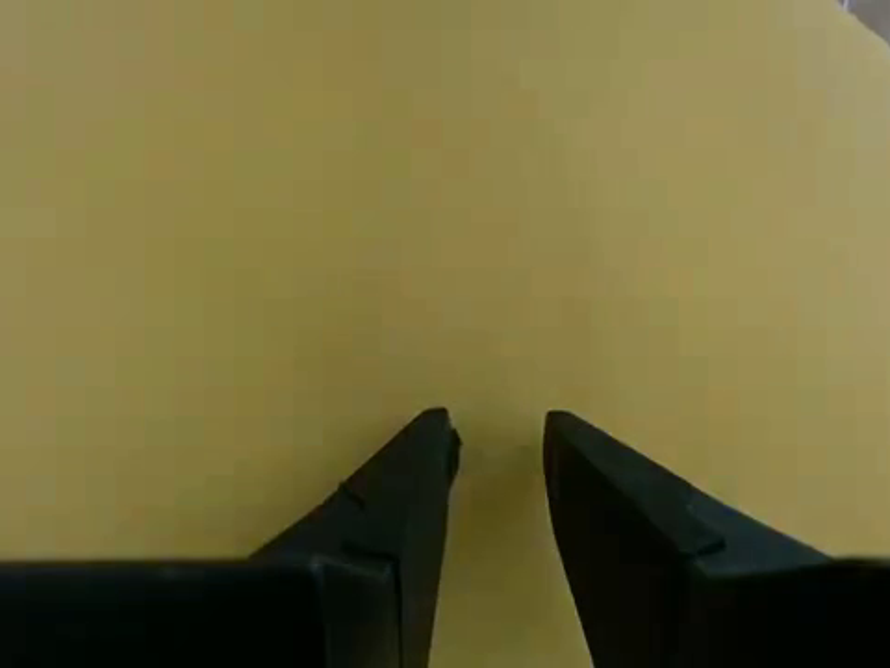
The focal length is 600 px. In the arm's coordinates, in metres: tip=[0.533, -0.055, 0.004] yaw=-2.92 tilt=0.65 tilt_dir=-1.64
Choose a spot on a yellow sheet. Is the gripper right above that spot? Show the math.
Yellow sheet: pixel (245, 225)
Spot straight below the gripper: (499, 444)
Error right in the image: about -0.048 m
Error up in the image: about 0.038 m
Image right, in the arm's axes = (cos(yaw), sin(yaw)) = (cos(-2.92), sin(-2.92)) = (-0.976, -0.220)
Image up, in the arm's axes = (-sin(yaw), cos(yaw)) = (0.220, -0.976)
Move = error right * image right + error up * image up = -0.048 * (-0.976, -0.220) + 0.038 * (0.220, -0.976) = (0.055, -0.027) m
Target = tip + move = (0.533, -0.055) + (0.055, -0.027) = (0.588, -0.082) m
Distance to move = sqrt(0.055^2 + (-0.027)^2) = 0.061 m
Lined up (within 0.02 m)? 0.061 >= 0.02, so no
